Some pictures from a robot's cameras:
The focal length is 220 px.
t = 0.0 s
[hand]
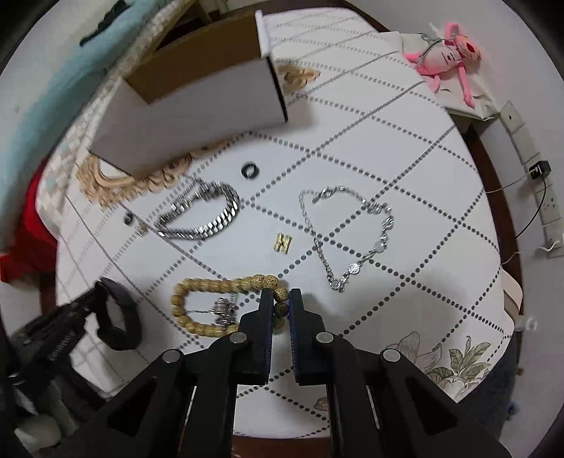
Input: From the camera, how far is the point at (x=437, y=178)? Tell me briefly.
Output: Around 5.2 inches.
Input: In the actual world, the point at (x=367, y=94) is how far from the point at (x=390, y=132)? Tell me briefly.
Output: Looks like 1.9 inches.
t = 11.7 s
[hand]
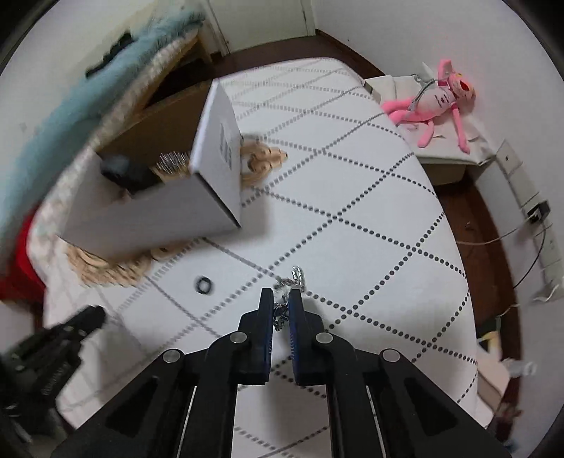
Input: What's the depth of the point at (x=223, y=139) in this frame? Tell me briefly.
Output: About 5.9 inches.
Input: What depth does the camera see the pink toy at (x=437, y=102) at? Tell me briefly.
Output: Somewhere near 16.5 inches.
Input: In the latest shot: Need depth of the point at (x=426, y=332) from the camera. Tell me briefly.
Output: Maybe 4.4 inches.
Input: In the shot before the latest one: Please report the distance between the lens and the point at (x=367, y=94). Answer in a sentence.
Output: The depth is 6.2 inches.
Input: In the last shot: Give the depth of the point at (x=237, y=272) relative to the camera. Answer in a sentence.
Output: I'd say 6.1 inches.
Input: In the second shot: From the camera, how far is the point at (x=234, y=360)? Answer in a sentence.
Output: It's 2.7 inches away.
